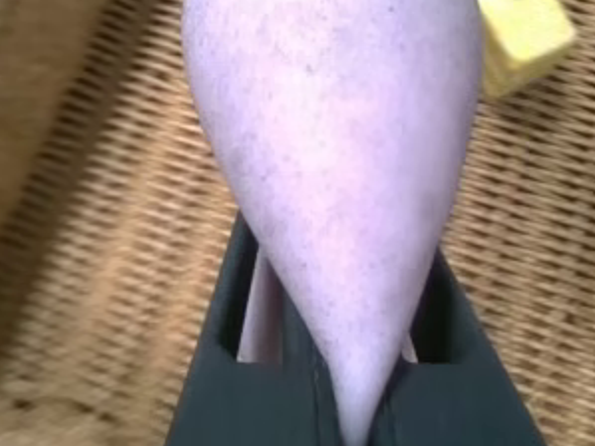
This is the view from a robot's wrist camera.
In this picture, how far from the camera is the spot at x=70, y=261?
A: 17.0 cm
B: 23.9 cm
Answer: B
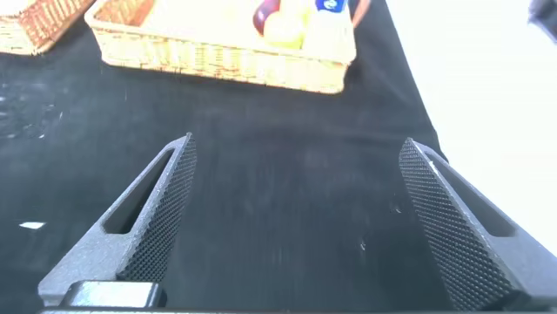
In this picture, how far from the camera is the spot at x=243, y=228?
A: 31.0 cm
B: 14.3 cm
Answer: A
